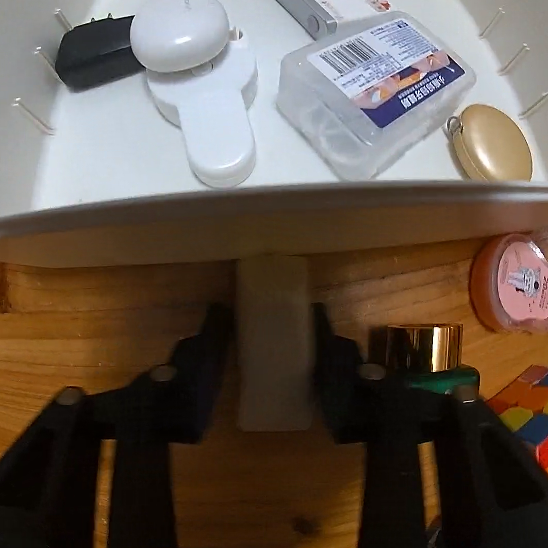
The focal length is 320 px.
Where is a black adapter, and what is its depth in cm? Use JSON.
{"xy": [93, 51], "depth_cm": 12.9}
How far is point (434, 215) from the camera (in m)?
0.060
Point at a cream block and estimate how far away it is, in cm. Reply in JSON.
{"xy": [272, 342], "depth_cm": 10.2}
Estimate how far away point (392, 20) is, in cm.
12.0
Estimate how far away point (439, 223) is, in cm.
7.2
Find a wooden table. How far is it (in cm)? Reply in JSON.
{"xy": [59, 342], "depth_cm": 11.9}
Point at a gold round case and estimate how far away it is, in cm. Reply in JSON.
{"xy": [491, 145], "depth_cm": 12.4}
